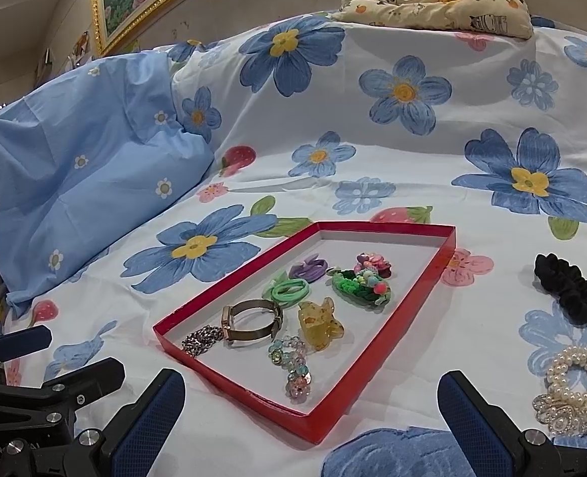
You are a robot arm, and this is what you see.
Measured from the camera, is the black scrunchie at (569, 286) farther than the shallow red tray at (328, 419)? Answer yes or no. Yes.
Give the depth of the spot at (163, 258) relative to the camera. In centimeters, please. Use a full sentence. The distance from the camera to the spot at (163, 258) is 51.1 cm.
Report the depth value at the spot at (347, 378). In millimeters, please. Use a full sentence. The range from the camera to the spot at (347, 378) is 168 mm.
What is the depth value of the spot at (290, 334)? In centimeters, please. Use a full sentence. The distance between the lens and the spot at (290, 334) is 27.1 cm.
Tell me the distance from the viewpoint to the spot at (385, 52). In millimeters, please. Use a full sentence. From the viewpoint of this photo, the spot at (385, 52) is 540 mm away.
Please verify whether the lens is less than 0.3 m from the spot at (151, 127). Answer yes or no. No.
